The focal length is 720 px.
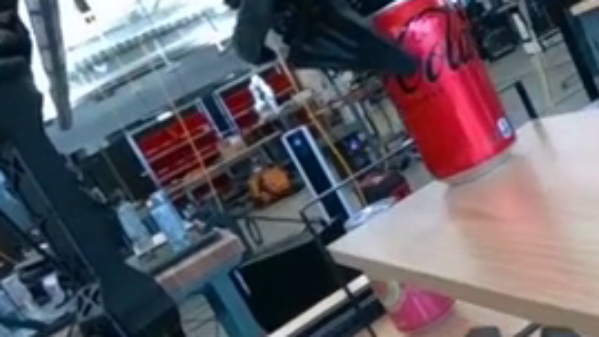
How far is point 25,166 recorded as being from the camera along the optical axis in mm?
702

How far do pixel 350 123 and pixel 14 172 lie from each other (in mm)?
3778

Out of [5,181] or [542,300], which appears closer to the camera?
[542,300]

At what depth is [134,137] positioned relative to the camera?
13.882 feet

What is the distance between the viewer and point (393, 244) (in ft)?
1.361

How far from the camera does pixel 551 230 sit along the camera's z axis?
29.4cm

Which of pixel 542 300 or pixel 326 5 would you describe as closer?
pixel 542 300

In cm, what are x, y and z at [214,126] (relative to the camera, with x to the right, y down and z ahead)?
(-45.0, -23.0, 433.9)

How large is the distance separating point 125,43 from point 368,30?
3.961 metres

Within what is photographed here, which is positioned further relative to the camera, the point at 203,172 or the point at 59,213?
the point at 203,172

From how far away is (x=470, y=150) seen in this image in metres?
0.471

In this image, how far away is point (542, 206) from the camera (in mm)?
334

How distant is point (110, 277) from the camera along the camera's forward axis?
712 millimetres

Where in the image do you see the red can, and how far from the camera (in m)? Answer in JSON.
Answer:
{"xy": [453, 90], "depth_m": 0.469}

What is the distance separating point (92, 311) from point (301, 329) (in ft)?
0.720

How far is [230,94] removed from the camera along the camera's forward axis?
173.78 inches

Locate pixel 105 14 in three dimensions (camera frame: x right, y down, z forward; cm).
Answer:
(-99.4, -80.7, 427.1)

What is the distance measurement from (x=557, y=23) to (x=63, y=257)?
3511 mm
